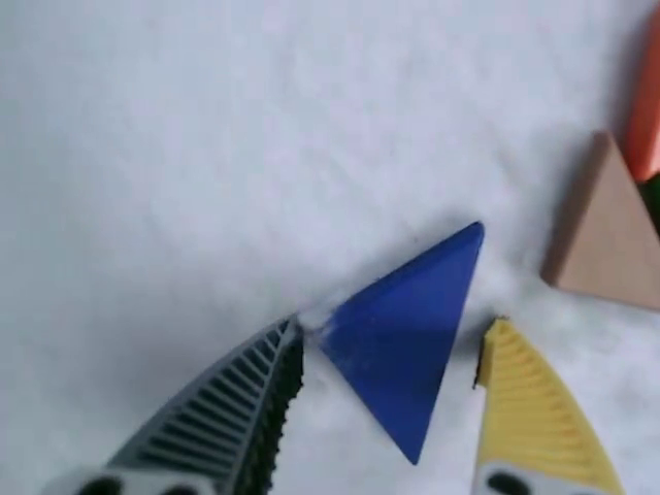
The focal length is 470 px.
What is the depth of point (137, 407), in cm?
13.9
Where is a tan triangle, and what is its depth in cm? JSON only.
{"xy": [603, 255], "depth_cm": 11.3}
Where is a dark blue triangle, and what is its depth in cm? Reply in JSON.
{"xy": [388, 340], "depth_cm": 12.2}
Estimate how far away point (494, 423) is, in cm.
9.1
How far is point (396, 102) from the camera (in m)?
0.105
